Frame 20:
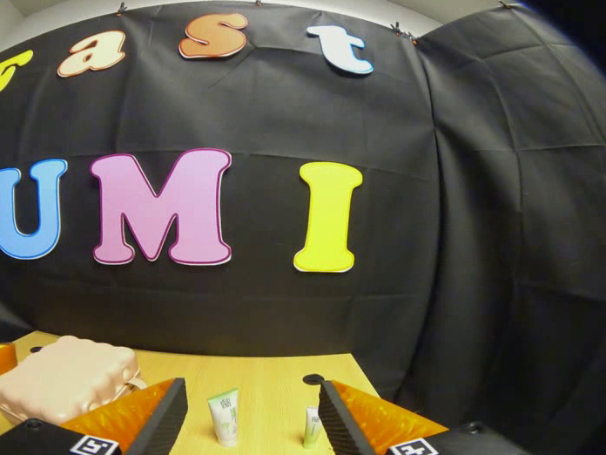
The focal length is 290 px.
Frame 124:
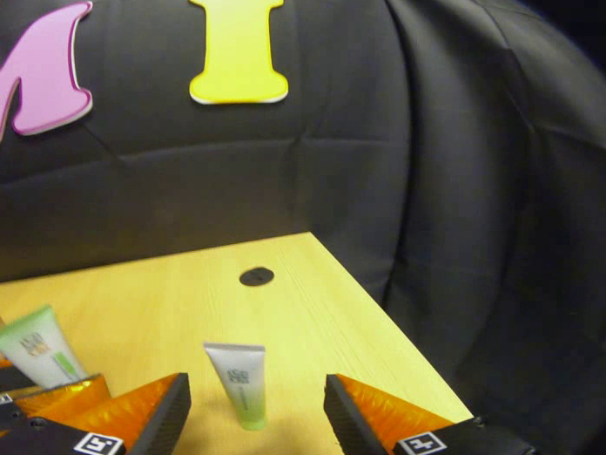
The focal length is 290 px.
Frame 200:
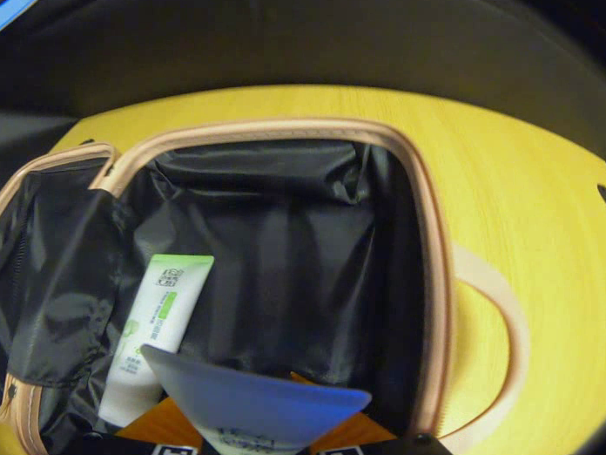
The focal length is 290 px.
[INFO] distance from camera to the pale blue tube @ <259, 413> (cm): 6.0
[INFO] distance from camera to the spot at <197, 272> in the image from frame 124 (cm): 43.2
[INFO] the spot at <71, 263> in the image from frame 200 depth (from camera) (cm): 13.9
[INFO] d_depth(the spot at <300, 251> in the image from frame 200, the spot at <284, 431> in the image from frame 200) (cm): 13.9
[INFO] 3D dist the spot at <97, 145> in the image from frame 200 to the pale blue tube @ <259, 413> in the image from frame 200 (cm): 29.3
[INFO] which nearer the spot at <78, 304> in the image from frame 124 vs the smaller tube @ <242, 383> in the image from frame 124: smaller tube @ <242, 383> in the image from frame 124
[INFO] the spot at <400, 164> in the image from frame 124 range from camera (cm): 57.7
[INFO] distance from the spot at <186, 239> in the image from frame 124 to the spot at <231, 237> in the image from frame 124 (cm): 8.7
